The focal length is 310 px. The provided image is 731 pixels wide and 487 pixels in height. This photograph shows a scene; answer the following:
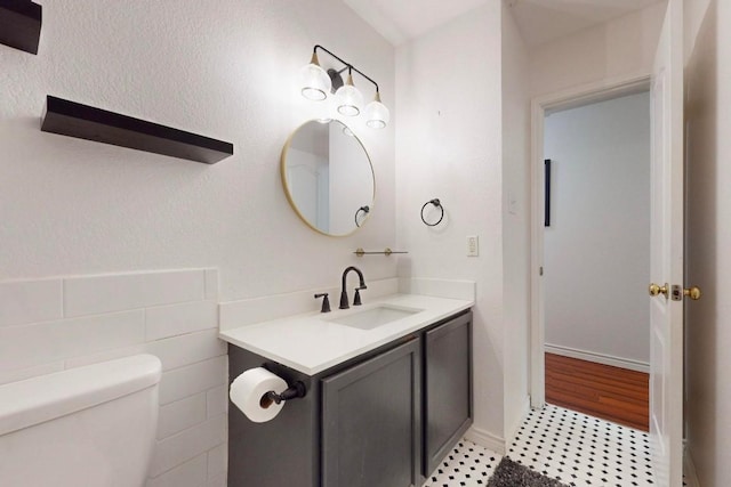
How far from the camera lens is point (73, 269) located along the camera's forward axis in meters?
0.89

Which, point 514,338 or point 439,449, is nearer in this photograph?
point 439,449

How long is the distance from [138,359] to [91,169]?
0.60 m

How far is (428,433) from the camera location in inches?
54.1

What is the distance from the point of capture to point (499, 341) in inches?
67.6

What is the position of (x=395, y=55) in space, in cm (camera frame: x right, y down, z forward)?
(21, -132, 216)

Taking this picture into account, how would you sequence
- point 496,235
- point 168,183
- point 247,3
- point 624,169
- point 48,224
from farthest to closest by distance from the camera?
1. point 624,169
2. point 496,235
3. point 247,3
4. point 168,183
5. point 48,224

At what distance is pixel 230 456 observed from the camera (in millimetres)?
1221

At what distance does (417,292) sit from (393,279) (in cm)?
18

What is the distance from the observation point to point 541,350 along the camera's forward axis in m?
2.16

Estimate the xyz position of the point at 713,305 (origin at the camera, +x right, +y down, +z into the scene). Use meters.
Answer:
(1.38, 0.24, 1.22)

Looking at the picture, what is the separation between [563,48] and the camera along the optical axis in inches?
82.1

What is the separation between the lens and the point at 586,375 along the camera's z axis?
2617 millimetres

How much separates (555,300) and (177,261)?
332 cm

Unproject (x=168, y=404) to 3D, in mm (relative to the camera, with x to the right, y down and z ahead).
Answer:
(-685, 560, 1070)

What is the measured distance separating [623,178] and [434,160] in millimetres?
2017

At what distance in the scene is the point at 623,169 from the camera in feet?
9.02

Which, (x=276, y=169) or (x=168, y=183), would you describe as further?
(x=276, y=169)

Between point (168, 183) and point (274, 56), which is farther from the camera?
point (274, 56)

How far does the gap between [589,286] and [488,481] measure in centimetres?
223

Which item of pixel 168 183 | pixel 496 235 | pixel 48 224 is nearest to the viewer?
pixel 48 224

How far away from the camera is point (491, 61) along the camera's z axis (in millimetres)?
1739

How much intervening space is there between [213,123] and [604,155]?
326 cm
